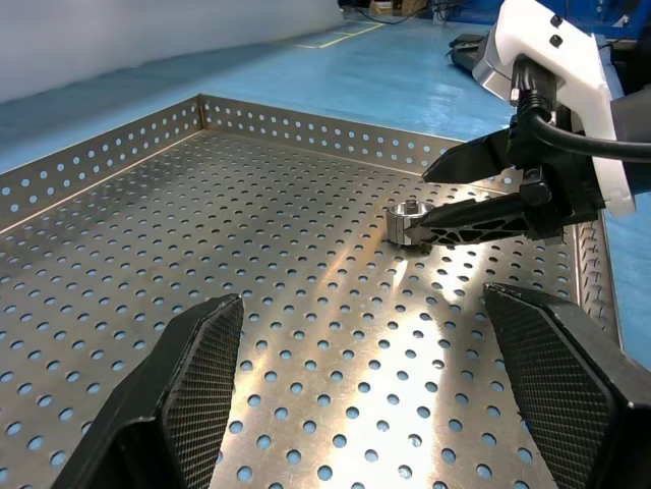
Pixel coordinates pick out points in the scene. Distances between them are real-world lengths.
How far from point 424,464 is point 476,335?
8.0cm

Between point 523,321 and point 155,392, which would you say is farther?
point 523,321

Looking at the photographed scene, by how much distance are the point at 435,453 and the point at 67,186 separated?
32.5 centimetres

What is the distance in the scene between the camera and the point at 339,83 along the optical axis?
625 millimetres

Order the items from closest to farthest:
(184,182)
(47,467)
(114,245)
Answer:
(47,467), (114,245), (184,182)

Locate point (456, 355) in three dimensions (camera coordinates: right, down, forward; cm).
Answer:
(6.7, 5.6, 20.9)

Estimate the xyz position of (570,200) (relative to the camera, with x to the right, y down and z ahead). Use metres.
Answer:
(0.116, -0.023, 0.190)

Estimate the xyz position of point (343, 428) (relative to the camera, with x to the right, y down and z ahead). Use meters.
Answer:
(0.007, 0.081, 0.177)

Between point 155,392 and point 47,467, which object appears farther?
point 47,467

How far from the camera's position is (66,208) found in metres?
0.308

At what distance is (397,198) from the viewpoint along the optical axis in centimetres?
33.4

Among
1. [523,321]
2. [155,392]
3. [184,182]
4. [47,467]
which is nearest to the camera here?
[155,392]

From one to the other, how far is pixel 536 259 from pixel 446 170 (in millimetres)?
88

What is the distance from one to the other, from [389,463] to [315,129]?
304 mm

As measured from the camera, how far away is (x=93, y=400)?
0.185 m

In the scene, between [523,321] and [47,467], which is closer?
[523,321]

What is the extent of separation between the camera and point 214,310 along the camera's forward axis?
0.287 ft

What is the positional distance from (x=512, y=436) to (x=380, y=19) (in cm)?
111.8

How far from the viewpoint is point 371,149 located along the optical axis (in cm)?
37.7

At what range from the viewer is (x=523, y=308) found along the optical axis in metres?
0.085

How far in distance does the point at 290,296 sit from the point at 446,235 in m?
0.103

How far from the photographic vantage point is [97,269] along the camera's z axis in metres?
0.256

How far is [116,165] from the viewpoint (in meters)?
0.353
